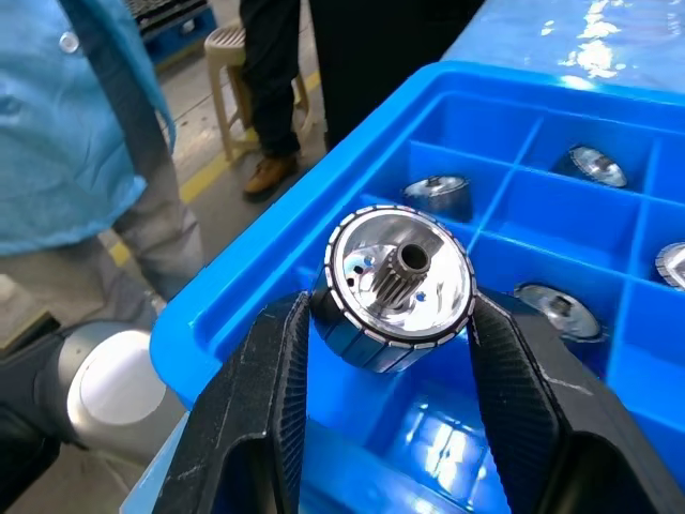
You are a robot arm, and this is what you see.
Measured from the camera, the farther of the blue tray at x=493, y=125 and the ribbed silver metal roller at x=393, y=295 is the blue tray.
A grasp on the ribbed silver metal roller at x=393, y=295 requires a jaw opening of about 3.3 cm.
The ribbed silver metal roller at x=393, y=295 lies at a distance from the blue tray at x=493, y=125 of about 18.2 cm.
